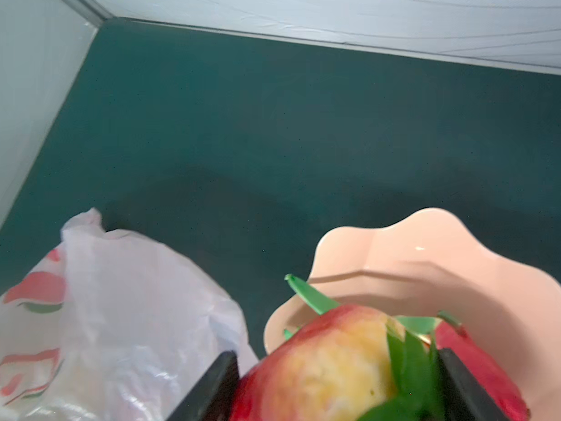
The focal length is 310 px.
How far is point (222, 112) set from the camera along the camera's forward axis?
1.519 feet

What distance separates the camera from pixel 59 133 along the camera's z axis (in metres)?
0.62

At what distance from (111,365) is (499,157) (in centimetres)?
37.9

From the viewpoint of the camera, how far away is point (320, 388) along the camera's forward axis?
7.3 cm

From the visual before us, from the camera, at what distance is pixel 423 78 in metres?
0.34

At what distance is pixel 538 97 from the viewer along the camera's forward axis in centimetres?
27.9

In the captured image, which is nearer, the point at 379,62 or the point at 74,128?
the point at 379,62

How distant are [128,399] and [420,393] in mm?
221

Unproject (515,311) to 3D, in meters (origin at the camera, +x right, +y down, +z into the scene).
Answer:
(0.192, 0.078, 0.226)

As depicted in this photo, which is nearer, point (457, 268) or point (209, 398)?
point (209, 398)

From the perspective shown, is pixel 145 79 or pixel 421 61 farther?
pixel 145 79

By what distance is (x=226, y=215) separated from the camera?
418mm

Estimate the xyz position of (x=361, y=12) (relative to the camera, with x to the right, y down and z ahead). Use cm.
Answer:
(9.7, -22.2, 34.4)

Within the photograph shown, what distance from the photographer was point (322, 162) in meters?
0.37

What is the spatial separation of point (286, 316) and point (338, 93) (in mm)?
261

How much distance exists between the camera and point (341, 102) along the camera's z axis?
1.249 feet

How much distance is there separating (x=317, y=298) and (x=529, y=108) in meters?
0.28

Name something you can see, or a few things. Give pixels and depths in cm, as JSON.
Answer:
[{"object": "peach dish", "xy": [498, 270], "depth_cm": 22.8}, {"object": "red-and-yellow fruit", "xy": [309, 393], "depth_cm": 7.2}]
